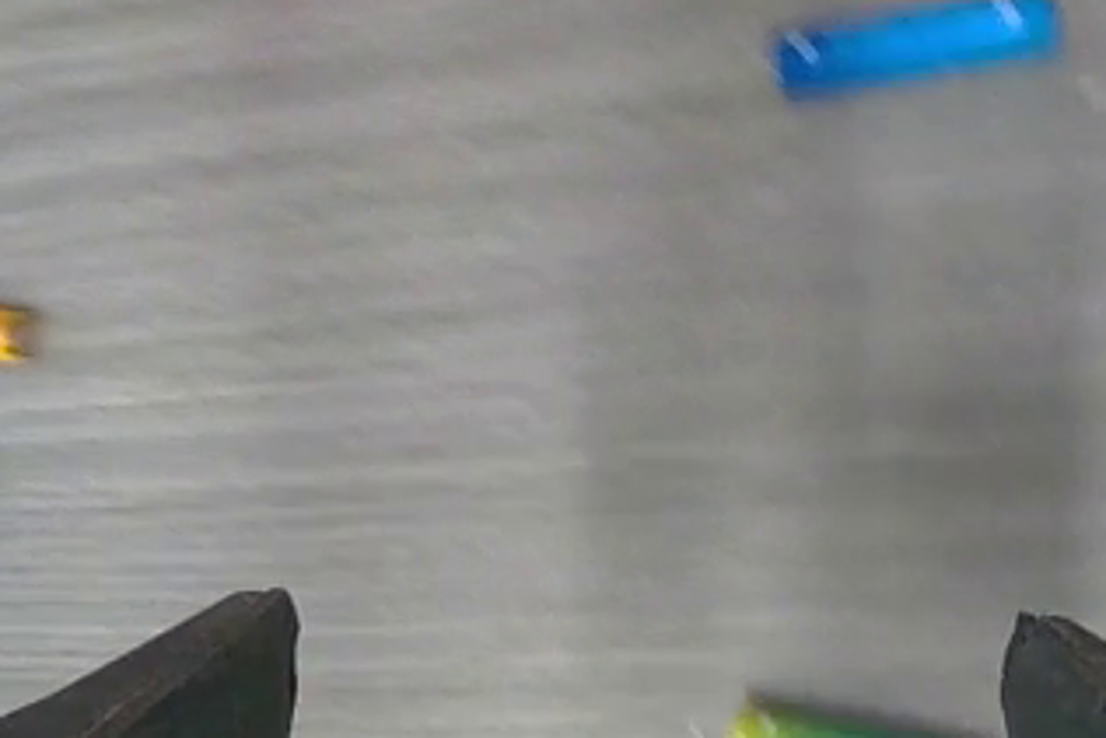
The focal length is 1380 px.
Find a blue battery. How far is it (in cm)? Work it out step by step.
Position in the image: (995, 26)
Opposite edges: (775, 63), (1054, 16)
Size in pixels = sqrt((1054 - 775)**2 + (63 - 16)**2) = 283 px
Physical size ~ 4.2 cm
Depth = focal length * physical size / size in pixels = 1380 * 4.2 / 283 = 20.5 cm
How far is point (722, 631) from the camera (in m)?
0.234
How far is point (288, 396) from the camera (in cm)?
25.7
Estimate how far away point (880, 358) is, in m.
0.221
